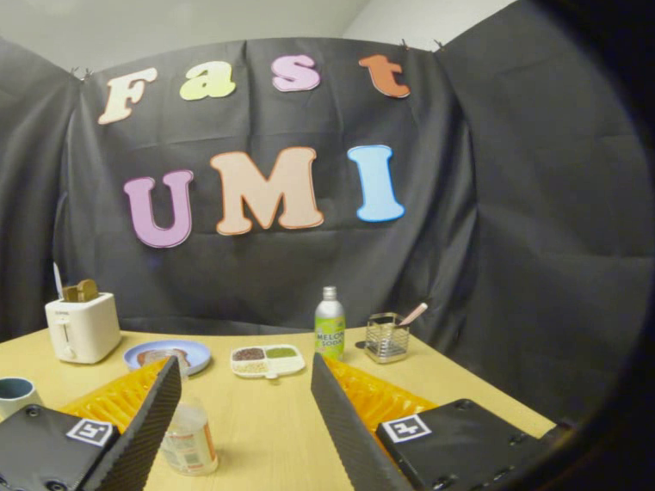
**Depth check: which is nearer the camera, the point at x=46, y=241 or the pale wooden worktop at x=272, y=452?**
The pale wooden worktop at x=272, y=452.

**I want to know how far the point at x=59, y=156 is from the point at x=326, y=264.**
Roughly 139.3 cm.

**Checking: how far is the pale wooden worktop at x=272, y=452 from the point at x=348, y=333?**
Roughly 48.9 cm.

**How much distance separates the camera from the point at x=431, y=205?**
Roughly 87.3 cm.

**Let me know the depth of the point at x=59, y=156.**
Roughly 84.1 cm.

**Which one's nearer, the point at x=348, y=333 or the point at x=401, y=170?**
The point at x=348, y=333.

